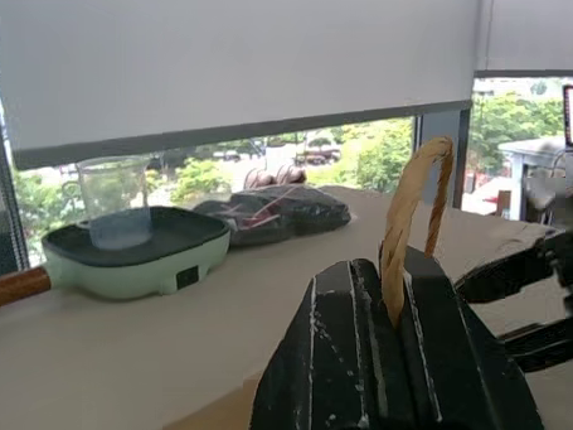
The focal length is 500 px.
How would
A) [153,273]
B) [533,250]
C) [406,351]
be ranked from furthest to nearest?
[153,273] > [533,250] > [406,351]

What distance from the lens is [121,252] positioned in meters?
0.572

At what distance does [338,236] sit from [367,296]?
627 millimetres

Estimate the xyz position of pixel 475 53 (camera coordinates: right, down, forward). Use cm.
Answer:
(55.6, -47.5, 144.7)

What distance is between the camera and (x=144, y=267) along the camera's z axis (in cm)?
50.6

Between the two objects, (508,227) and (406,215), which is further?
(508,227)

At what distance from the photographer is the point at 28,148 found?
0.766 meters

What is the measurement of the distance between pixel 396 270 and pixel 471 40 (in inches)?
60.12

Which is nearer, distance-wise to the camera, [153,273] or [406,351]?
[406,351]

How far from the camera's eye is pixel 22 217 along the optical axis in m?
0.730

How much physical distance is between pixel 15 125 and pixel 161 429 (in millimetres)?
582

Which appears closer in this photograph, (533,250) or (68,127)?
(533,250)

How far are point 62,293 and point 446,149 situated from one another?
1.788ft

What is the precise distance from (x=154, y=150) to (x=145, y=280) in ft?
1.414

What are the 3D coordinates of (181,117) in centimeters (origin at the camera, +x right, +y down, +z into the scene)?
(-18.5, -17.3, 91.7)

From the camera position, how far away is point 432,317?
0.066 meters

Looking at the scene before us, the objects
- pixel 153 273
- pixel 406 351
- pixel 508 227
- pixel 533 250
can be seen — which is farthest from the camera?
pixel 508 227

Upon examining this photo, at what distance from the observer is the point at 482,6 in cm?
141.7

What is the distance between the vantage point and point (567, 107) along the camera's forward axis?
1.361 m

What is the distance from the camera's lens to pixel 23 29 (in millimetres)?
723

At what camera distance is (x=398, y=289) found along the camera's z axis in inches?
2.79

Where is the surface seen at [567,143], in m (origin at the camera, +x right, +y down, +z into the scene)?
(0.788, -0.203, 1.349)

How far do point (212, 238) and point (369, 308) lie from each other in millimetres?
502
